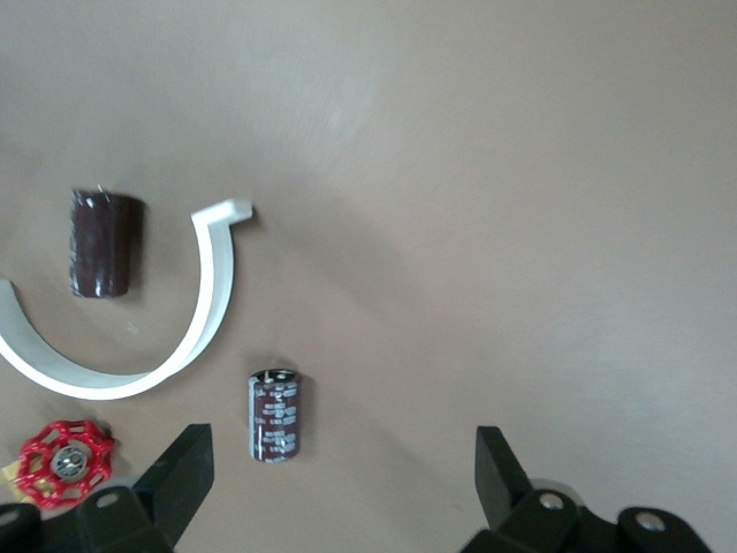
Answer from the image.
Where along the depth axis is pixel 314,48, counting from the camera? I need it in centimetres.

about 24.7 centimetres

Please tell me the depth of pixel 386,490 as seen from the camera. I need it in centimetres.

about 27.5 centimetres

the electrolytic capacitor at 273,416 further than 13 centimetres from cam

yes

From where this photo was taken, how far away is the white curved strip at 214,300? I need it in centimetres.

about 25.4 centimetres

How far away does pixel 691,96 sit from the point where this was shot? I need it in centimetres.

about 22.6 centimetres

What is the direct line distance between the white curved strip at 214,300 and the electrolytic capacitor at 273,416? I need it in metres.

about 0.074 metres

